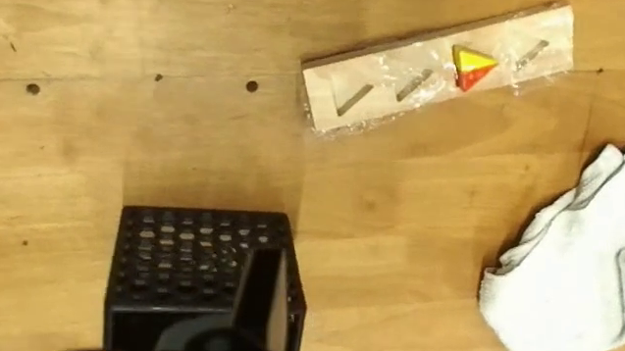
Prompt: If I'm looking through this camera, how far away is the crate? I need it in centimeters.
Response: Roughly 52.3 centimeters

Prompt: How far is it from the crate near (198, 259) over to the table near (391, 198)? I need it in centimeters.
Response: Roughly 18.3 centimeters

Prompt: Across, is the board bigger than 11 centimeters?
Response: No

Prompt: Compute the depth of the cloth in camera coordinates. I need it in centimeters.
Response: Roughly 69.5 centimeters

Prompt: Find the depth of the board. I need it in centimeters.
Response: Roughly 55.4 centimeters

